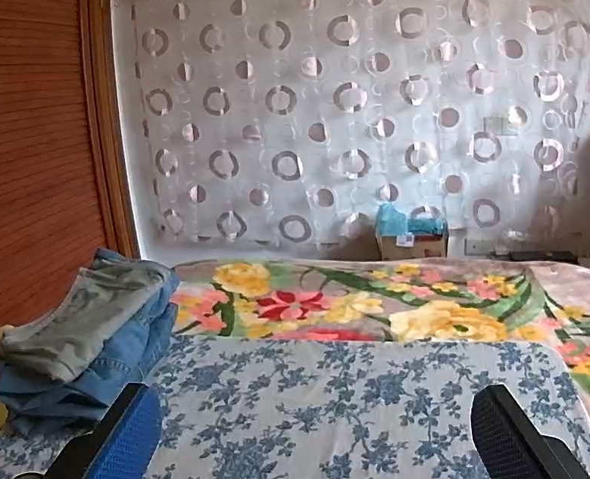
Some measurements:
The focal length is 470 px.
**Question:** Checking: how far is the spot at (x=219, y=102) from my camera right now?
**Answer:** 7.4ft

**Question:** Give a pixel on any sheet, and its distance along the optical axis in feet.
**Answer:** (x=335, y=471), 1.4ft

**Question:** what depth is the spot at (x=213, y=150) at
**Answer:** 7.6ft

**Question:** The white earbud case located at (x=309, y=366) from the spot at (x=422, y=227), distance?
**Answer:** Not in frame

